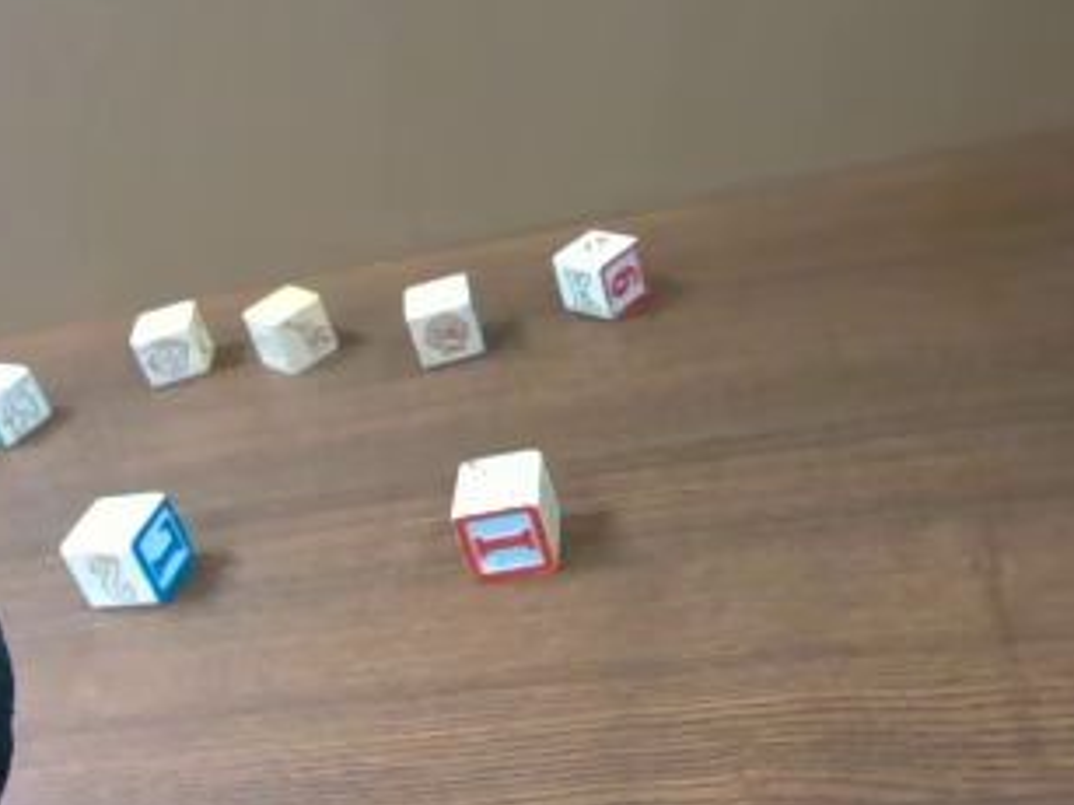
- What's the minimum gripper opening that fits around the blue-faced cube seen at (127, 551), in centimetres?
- About 4.7 cm.
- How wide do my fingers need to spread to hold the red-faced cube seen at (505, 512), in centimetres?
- About 3.4 cm.
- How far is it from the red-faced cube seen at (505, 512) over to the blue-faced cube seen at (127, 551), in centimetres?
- About 14.2 cm.
